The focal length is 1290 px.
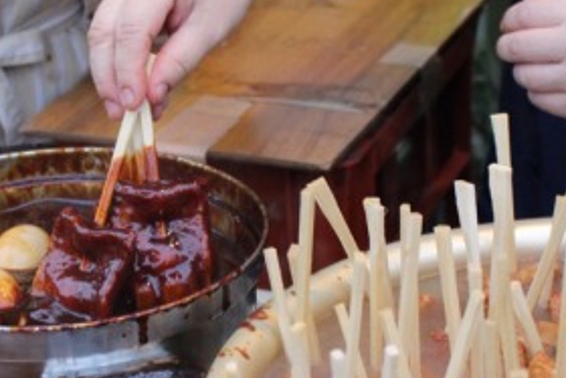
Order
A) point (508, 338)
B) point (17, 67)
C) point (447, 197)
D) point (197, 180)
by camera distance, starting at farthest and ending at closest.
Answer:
1. point (447, 197)
2. point (17, 67)
3. point (197, 180)
4. point (508, 338)

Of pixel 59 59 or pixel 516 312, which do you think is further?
pixel 59 59

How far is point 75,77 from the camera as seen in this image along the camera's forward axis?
2037 mm

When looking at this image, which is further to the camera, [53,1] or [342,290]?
[53,1]

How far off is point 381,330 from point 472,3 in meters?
1.38

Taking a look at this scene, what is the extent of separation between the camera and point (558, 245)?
3.40 ft

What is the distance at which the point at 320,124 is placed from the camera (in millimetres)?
1761

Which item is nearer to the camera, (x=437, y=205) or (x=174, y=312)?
(x=174, y=312)

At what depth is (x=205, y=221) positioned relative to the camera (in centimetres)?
108

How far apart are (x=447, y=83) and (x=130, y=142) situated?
3.98ft

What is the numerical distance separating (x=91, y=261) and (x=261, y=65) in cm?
101

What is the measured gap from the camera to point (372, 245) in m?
0.95

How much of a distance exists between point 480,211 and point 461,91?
61 centimetres

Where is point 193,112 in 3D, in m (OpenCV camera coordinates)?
(-0.13, -0.11, 1.83)

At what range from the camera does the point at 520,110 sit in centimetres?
169

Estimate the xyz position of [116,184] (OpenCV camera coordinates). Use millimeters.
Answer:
(-143, -3, 1105)

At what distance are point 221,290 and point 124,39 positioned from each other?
0.95 ft

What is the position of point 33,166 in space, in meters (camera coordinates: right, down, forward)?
(-0.24, -0.02, 1.25)

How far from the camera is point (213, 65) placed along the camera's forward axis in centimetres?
200

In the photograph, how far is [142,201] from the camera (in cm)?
107

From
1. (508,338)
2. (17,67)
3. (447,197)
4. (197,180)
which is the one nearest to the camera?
(508,338)

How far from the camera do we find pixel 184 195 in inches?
42.3

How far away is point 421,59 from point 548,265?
99 cm
